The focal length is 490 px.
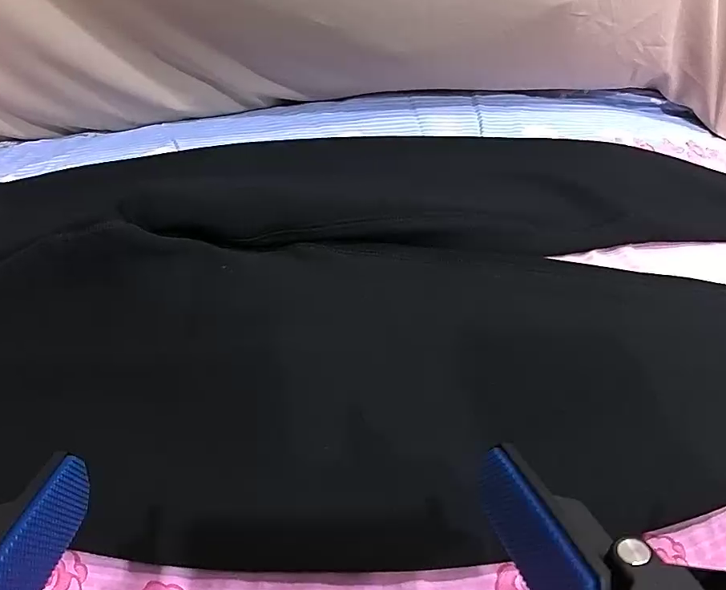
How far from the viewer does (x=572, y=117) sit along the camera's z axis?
483mm

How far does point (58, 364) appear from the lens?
21.3 cm

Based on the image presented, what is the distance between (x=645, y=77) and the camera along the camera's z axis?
1.559ft

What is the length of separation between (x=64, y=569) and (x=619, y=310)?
0.295 metres

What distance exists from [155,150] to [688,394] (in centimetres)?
47.9

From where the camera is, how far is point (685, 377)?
21.7 centimetres

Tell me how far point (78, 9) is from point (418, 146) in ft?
1.171

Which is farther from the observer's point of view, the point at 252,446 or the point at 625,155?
the point at 625,155

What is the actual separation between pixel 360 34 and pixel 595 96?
0.999 ft

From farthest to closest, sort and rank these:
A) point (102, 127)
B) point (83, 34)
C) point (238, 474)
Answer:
point (102, 127) > point (83, 34) > point (238, 474)

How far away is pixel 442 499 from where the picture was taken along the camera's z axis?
0.175 metres

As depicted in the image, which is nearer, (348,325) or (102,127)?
(348,325)

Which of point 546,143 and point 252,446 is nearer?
point 252,446

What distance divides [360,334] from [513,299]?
8.6cm

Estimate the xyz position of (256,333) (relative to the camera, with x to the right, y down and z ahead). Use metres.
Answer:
(-0.052, 0.018, 0.235)

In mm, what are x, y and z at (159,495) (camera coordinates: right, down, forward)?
(-77, 79, 170)

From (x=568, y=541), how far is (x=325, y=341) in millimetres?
166

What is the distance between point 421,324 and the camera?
24.2 centimetres

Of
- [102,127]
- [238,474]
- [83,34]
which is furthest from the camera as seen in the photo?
[102,127]

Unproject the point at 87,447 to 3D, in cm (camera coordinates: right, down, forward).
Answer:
(-11.7, 6.7, 18.3)

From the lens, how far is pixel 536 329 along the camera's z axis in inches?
9.46

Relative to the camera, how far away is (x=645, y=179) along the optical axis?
367 mm

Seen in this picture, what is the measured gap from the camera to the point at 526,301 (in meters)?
0.256
